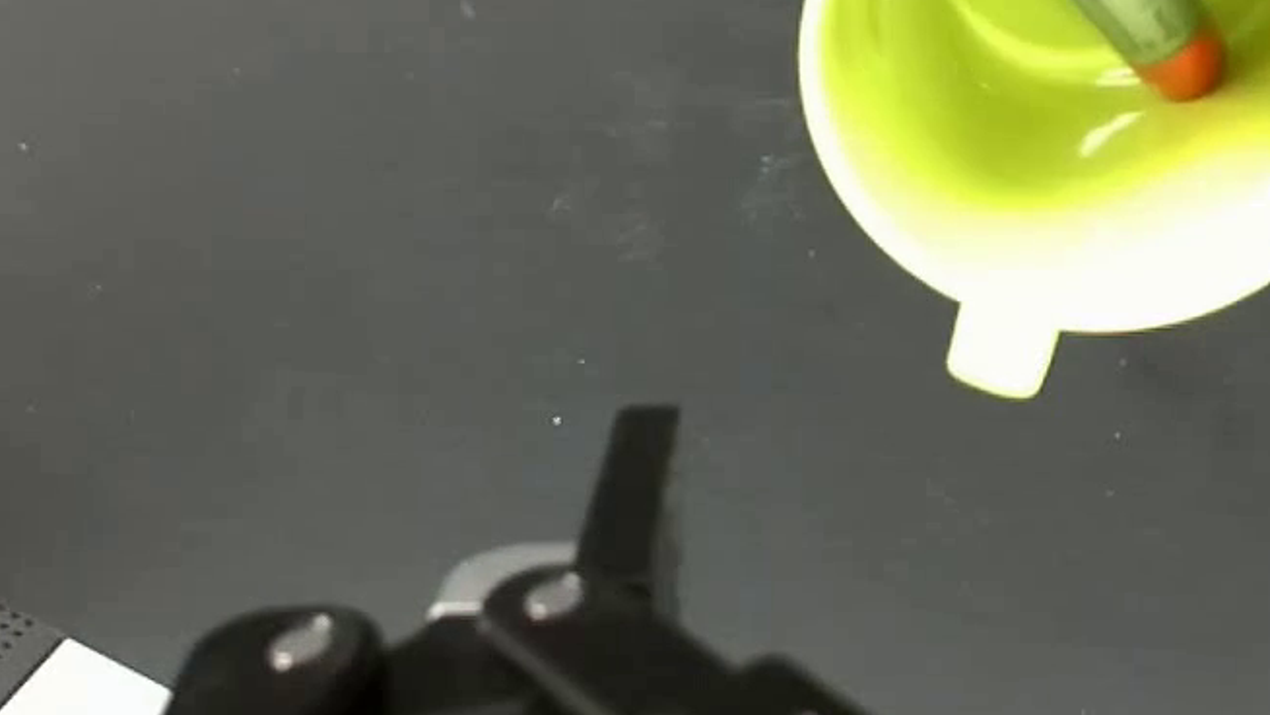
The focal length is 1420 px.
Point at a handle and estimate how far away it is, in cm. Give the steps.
Pixel: (997, 340)
Opposite edges: (952, 338), (1047, 367)
Size in pixels = √((1047 - 952)² + (367 - 338)²) = 99 px
True size ≈ 1.8 cm
Distance from the camera = focal length · true size / size in pixels = 1420 · 1.8 / 99 = 25.8 cm
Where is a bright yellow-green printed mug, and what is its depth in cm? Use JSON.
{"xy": [1082, 204], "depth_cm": 25.8}
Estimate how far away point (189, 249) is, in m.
0.40
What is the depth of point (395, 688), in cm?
11.1
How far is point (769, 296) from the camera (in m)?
0.36
